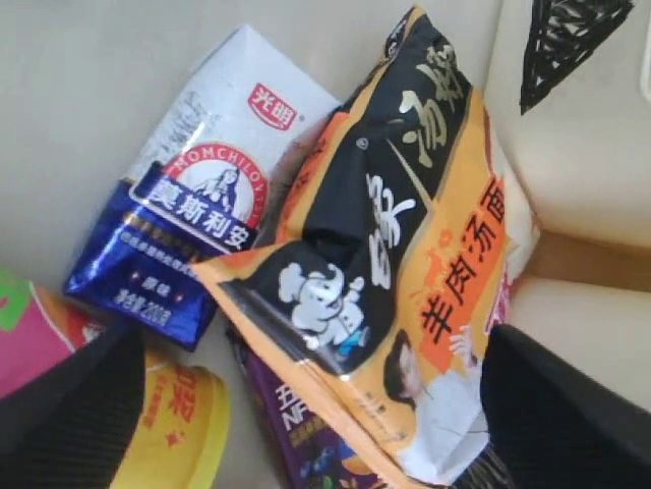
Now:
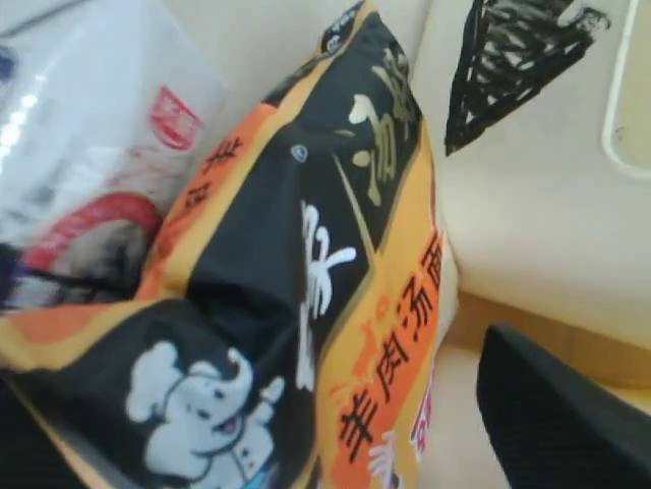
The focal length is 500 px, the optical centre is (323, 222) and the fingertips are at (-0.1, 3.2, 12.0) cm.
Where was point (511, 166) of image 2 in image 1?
[570, 115]
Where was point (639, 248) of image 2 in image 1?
out of view
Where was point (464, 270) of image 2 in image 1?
[538, 208]
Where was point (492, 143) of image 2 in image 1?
[557, 98]
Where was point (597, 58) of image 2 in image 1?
[636, 18]
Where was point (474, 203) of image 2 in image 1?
[544, 149]
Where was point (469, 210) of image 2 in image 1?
[541, 156]
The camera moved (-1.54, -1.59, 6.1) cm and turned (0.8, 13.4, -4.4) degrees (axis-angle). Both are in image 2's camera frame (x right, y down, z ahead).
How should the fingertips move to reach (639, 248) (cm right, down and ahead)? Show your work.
Same point in image 1: out of view, so can't triangulate
Depth by eye ≈ 14.5 cm
Right of the camera ≈ 9.0 cm
Down from the camera ≈ 0.7 cm
From the fingertips = (right, down, depth) - fingertips = (9.0, 0.7, 14.5) - (-0.1, 3.2, 12.0) = (9.1, -2.5, 2.5) cm
Would closing now pinch that exact spot? no
